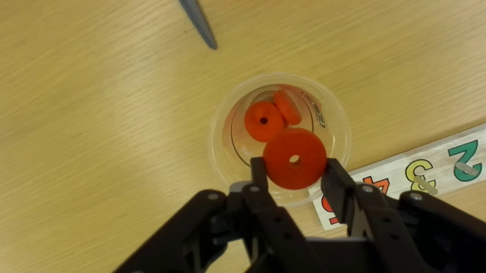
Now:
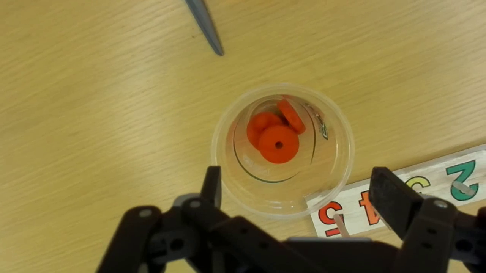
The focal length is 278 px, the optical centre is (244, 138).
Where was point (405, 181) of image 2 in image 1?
[407, 165]
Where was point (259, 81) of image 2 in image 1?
[255, 73]
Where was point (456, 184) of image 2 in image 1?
[459, 165]
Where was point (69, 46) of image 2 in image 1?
[65, 49]
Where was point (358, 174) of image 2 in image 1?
[359, 161]
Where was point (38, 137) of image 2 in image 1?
[42, 141]
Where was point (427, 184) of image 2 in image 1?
[430, 166]
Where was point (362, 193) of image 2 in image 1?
[364, 179]
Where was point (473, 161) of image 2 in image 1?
[475, 141]
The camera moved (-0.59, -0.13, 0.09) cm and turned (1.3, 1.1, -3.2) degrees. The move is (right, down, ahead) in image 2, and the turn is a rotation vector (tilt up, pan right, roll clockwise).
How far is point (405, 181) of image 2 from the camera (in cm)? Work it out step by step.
Same point in image 1: (407, 165)
Lens distortion: small
With the camera's turn undone = (407, 165) rotated by (-1.3, -1.1, 3.2) degrees = (398, 180)
Shift in x = 398 - 405 = -7 px, too small to triangulate
Depth by eye ≈ 28.8 cm
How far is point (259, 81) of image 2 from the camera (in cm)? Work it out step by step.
Same point in image 1: (255, 73)
Lens distortion: small
With the camera's turn undone = (255, 73) rotated by (-1.3, -1.1, 3.2) degrees = (253, 80)
Shift in x = 253 - 259 = -6 px, too small to triangulate
Depth by eye ≈ 27.9 cm
